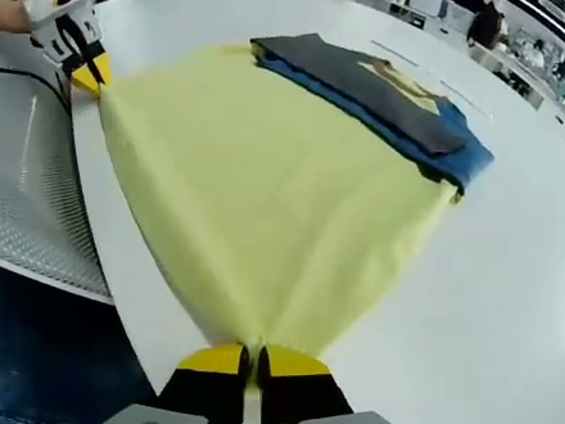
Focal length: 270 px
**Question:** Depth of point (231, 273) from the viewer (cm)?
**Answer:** Estimated at 14 centimetres.

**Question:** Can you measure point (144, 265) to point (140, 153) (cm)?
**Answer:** Around 10 centimetres.

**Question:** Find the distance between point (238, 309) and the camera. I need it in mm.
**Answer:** The camera is 130 millimetres from point (238, 309).

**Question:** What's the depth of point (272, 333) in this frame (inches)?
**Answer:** 5 inches from the camera.

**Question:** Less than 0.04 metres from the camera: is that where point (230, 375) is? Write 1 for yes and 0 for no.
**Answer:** 0

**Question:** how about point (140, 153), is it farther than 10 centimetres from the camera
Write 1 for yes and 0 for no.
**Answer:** 1

